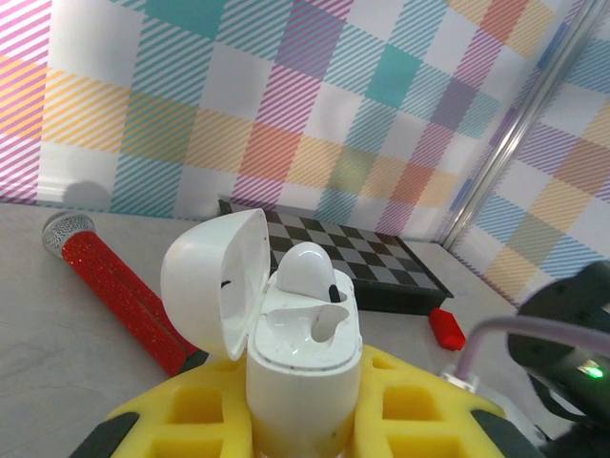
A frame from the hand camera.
Q: In image pixel coordinates, with x growing rightward, does the small red block at (450,336) have a larger x value than the white earbud at (306,272)?
A: Yes.
Q: In Hebrew reading order, which of the white earbud at (306,272) or the small red block at (450,336) would be read first?
A: The small red block.
